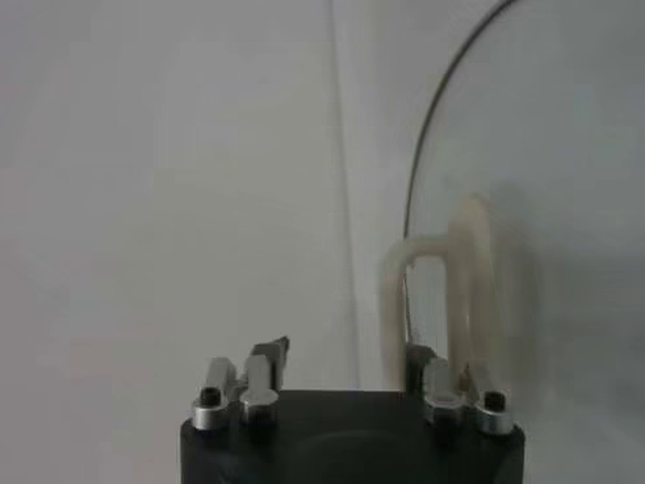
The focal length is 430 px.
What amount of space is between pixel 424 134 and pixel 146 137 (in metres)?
0.336

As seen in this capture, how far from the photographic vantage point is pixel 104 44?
47.8 cm

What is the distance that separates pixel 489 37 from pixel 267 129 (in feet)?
1.089

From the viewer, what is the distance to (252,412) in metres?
0.147

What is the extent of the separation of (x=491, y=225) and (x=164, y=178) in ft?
1.232

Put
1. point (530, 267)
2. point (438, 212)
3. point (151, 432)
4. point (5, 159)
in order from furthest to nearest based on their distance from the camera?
point (151, 432) > point (5, 159) > point (438, 212) > point (530, 267)

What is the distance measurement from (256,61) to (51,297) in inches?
13.99

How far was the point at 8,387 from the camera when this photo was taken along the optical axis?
478mm

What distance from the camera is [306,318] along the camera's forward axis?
1.731 ft

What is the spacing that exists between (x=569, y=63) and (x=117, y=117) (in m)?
0.460

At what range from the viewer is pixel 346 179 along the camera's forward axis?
0.513m

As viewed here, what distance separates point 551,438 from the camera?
197mm

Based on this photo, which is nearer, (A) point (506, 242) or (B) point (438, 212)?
(A) point (506, 242)

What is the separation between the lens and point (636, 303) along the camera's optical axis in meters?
0.149

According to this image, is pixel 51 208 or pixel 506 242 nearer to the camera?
pixel 506 242

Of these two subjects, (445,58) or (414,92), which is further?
(414,92)

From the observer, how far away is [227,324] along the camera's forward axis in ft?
1.684

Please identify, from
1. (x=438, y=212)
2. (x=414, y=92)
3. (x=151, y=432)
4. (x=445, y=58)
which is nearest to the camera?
(x=445, y=58)

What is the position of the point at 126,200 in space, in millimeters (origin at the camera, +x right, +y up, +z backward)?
(-222, 47, -489)

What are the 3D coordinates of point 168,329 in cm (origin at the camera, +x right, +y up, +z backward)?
(-17.9, -10.2, -50.3)

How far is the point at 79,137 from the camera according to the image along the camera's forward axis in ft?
1.569

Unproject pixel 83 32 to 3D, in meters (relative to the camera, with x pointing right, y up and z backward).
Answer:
(-0.264, 0.231, -0.474)

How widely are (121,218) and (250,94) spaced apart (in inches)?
8.09
